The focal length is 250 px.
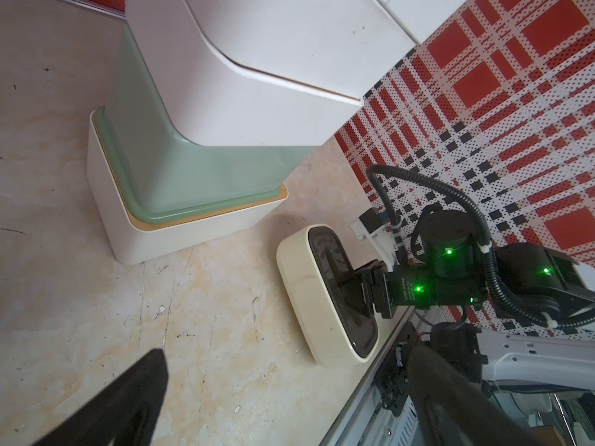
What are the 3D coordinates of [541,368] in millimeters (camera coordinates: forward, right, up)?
(371, 344, -193)

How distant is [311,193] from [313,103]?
38.5 cm

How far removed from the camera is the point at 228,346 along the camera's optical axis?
0.320 m

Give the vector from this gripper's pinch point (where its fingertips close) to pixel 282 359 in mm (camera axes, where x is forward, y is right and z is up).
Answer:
(267, -19, -135)

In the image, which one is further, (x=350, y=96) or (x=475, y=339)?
(x=475, y=339)

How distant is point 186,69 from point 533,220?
0.744 metres

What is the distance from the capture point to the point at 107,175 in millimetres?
226

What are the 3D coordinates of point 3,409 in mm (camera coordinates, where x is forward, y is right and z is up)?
(189, -233, -138)

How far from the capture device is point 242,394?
0.308 m

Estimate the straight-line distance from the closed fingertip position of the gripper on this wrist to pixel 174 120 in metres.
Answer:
0.149

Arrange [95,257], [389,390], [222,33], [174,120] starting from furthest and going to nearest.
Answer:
1. [389,390]
2. [95,257]
3. [174,120]
4. [222,33]

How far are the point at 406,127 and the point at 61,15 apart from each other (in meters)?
0.739

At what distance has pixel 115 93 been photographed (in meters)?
0.208

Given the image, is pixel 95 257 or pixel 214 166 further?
pixel 95 257

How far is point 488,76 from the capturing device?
57.8 centimetres

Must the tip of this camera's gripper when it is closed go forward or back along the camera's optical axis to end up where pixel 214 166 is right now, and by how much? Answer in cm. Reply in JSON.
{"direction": "forward", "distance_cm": 10.9}

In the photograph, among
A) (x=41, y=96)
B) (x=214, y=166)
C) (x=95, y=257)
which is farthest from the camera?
(x=41, y=96)

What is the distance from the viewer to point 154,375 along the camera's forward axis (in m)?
0.085

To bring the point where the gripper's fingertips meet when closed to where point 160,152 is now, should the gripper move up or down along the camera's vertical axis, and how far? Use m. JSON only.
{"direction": "up", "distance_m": 0.098}

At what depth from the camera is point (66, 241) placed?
255 mm

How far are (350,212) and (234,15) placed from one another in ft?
1.854

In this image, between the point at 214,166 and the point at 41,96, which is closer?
the point at 214,166

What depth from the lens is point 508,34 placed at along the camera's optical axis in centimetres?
54.5

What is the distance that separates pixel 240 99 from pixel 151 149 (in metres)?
0.085

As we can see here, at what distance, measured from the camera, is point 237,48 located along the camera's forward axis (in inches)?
5.00

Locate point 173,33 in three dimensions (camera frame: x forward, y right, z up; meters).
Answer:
(0.137, -0.070, 0.100)

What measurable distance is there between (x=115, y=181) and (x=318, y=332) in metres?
0.299
